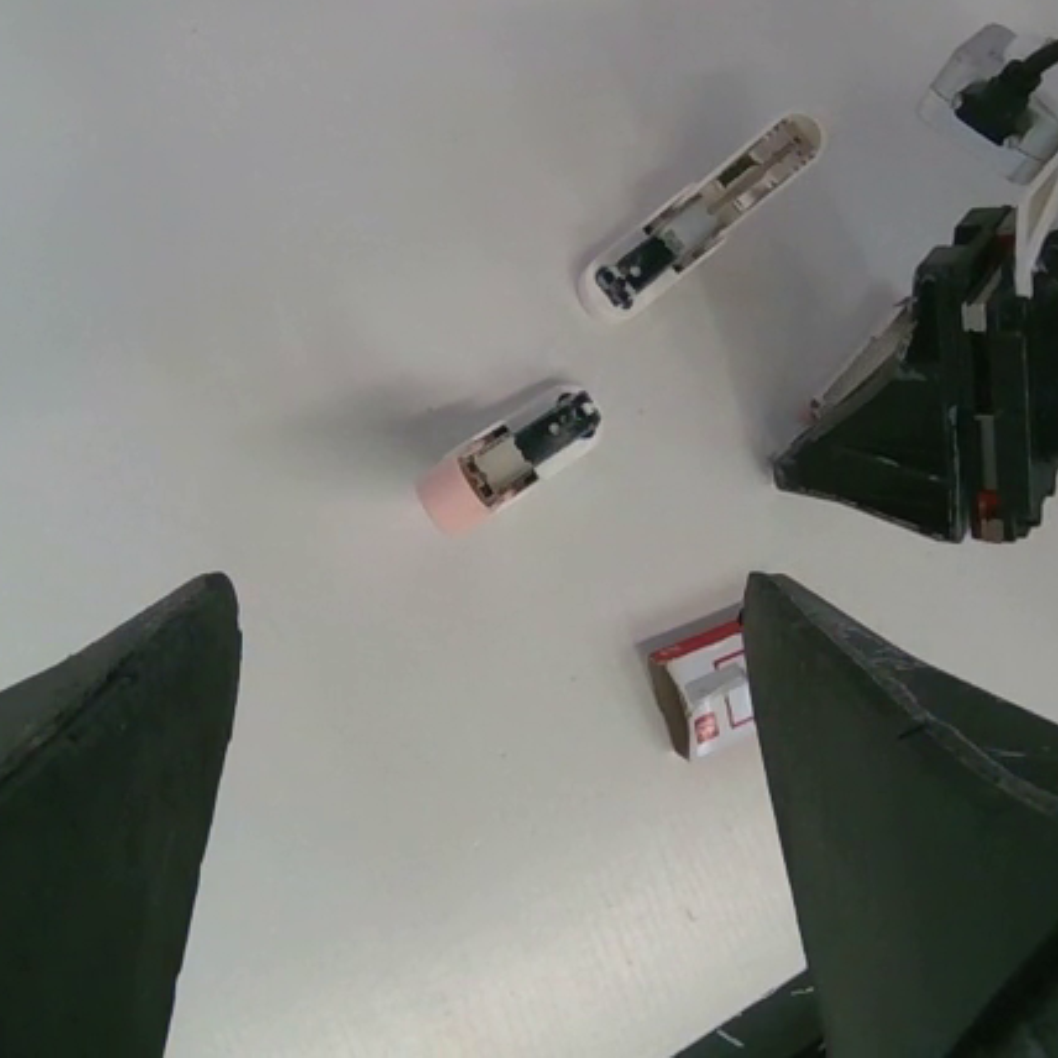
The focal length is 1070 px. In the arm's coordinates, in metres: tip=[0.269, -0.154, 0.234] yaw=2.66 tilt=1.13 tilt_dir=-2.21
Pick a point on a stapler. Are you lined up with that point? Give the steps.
Stapler: pixel (512, 453)
Going straight down, the gripper lands at: (292, 670)
Error right in the picture ≈ 0.073 m
Error up in the picture ≈ 0.076 m
Picture right, in the arm's axes = (cos(yaw), sin(yaw)) = (cos(2.66), sin(2.66)) = (-0.886, 0.463)
Picture up, in the arm's axes = (-sin(yaw), cos(yaw)) = (-0.463, -0.886)
Move = error right · picture right + error up · picture up = 0.073 · (-0.886, 0.463) + 0.076 · (-0.463, -0.886) = (-0.100, -0.034) m
Goal = tip + move = (0.269, -0.154) + (-0.100, -0.034) = (0.169, -0.188) m
Length of the move = √((-0.100)² + (-0.034)²) = 0.106 m
Lined up (within 0.02 m)? 0.106 ≥ 0.02, so no
